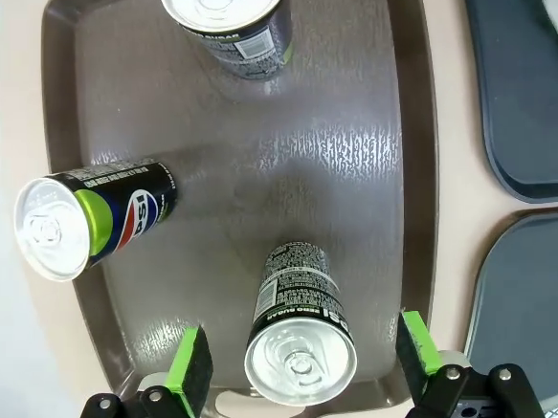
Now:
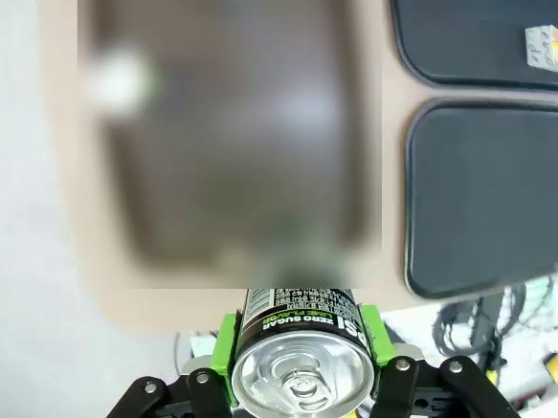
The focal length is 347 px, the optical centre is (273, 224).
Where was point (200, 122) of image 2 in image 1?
[196, 239]
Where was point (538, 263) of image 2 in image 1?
out of view
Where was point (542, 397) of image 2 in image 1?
out of view
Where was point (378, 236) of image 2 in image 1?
hidden
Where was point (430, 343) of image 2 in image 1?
out of view
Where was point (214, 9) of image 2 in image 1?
[220, 67]
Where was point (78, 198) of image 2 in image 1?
[47, 306]
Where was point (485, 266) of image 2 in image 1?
[535, 394]
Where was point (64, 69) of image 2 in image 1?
[20, 141]
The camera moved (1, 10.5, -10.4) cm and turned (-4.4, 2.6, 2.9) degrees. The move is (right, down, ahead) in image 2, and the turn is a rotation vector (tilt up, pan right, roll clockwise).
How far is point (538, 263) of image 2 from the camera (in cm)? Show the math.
In image 1: out of view, so can't triangulate
Depth by eye ~ 42.7 cm
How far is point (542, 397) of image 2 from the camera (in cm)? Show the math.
In image 1: out of view, so can't triangulate
Depth by eye ~ 76.6 cm
